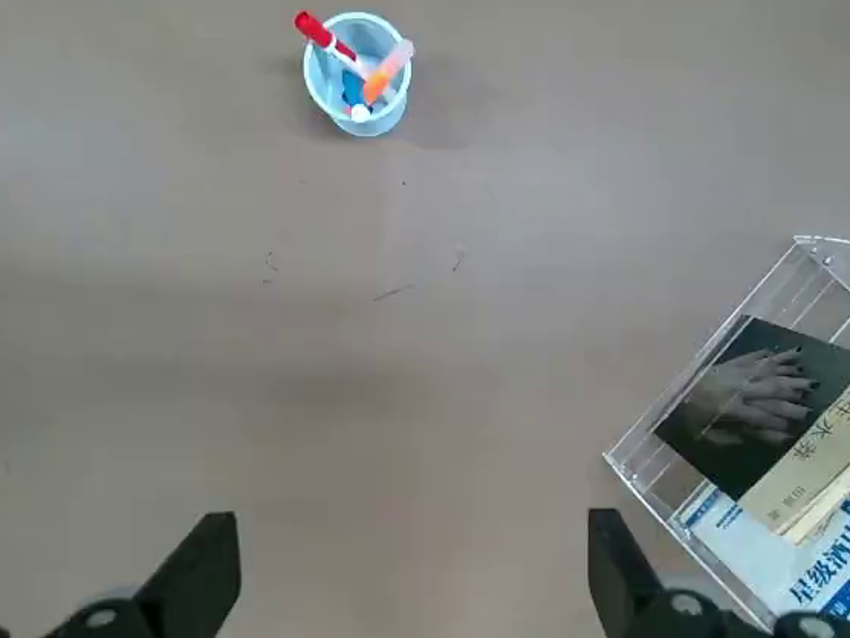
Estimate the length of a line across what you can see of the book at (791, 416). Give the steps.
Physical size ~ 16.1 cm
Endpoints: (731, 497), (842, 349)
Size in pixels = sqrt((842 - 731)**2 + (497 - 349)**2) = 185 px
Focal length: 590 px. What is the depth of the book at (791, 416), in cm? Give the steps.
Distance = focal length * physical size / size in pixels = 590 * 16.1 / 185 = 51.3 cm
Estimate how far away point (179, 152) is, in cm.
59.0
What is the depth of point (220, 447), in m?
0.628
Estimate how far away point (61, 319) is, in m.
0.606
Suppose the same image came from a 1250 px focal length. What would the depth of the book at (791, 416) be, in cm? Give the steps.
Distance = focal length * physical size / size in pixels = 1250 * 16.1 / 185 = 108.8 cm
